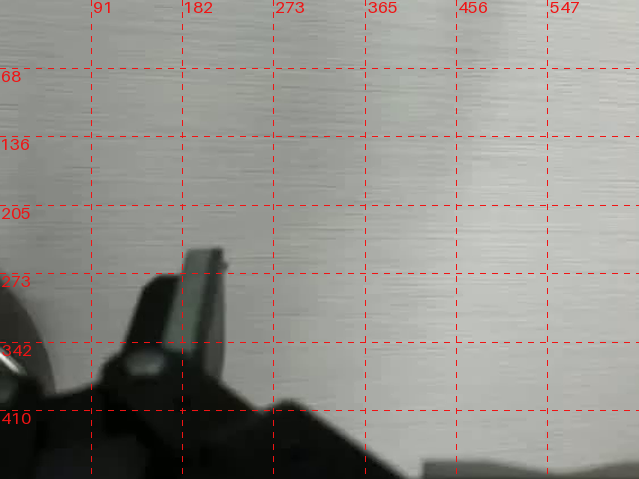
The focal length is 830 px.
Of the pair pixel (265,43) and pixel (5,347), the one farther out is pixel (265,43).
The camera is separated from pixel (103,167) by 50 centimetres.
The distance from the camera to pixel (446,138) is 55 centimetres.
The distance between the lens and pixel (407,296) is 59 centimetres.
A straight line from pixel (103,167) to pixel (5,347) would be 13 centimetres long.
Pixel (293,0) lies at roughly 49 centimetres from the camera.
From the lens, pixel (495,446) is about 66 centimetres away.
